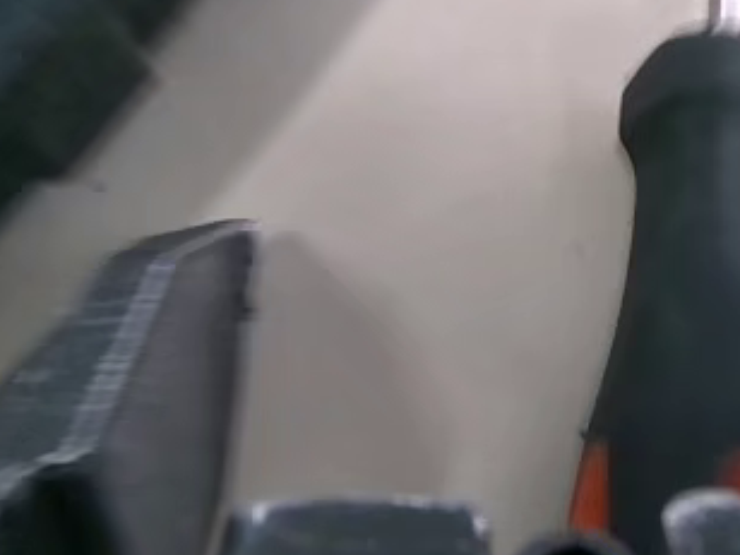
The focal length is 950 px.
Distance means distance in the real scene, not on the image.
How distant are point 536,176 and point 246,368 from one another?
0.040m

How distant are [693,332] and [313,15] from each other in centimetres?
6.4

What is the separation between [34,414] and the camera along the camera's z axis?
0.216 feet

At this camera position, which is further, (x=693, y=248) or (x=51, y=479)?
(x=693, y=248)

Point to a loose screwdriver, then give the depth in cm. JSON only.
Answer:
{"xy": [714, 231], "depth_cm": 9.2}

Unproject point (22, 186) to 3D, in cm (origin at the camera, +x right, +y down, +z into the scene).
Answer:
(-3.7, -1.0, 10.7)

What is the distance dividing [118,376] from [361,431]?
4.3 centimetres

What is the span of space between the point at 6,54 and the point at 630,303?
65mm

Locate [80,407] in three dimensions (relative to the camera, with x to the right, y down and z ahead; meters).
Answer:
(-0.019, 0.008, 0.066)

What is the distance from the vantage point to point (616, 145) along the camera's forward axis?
0.112 m

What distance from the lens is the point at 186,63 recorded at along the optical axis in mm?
119

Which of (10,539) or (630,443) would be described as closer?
(10,539)

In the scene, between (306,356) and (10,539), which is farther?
(306,356)

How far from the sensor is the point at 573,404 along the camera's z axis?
0.339 ft

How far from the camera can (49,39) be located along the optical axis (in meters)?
0.093

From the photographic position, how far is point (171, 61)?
0.119m

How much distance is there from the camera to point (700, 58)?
0.312 feet

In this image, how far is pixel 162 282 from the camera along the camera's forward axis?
0.079 m
